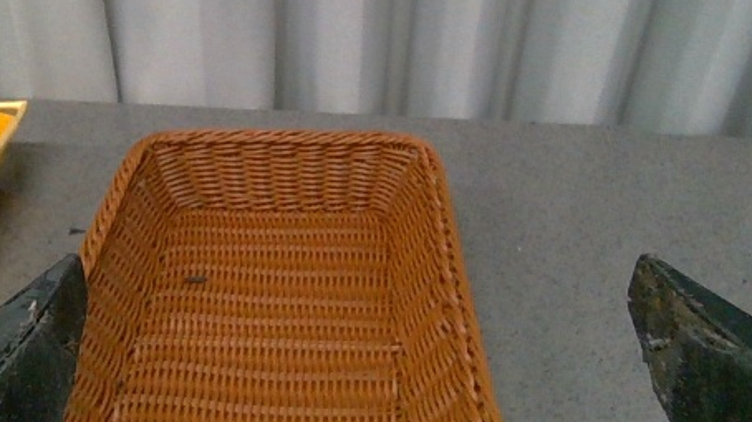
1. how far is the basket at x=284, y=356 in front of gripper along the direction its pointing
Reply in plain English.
The remaining forward travel before the fingers are even with the basket at x=284, y=356 is 8.3 in.
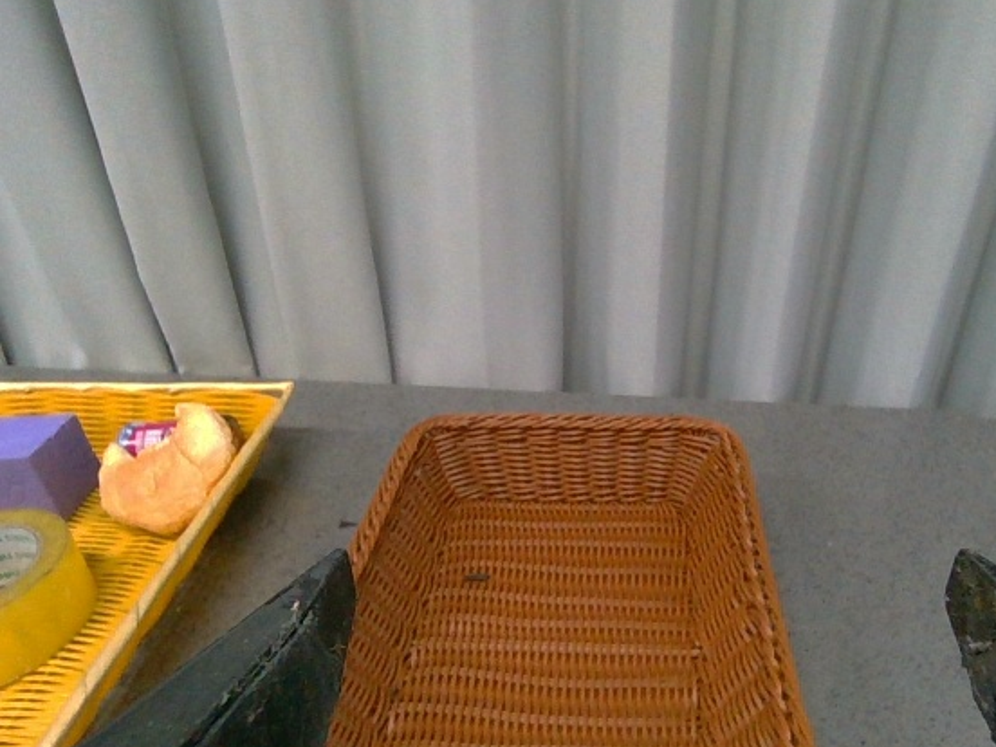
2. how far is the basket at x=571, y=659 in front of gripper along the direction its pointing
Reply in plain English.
The remaining forward travel before the fingers are even with the basket at x=571, y=659 is 8.3 in.
